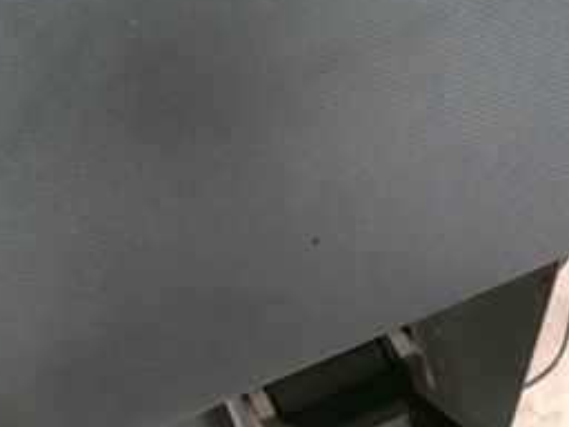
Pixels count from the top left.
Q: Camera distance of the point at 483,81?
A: 0.165 m.
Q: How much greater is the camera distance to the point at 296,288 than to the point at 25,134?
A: 0.023 m.
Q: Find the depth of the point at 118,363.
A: 0.163 m.
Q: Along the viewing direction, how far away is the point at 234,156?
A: 0.157 m.
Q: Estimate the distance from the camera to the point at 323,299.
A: 0.171 m.
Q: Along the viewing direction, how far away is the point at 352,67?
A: 0.158 m.
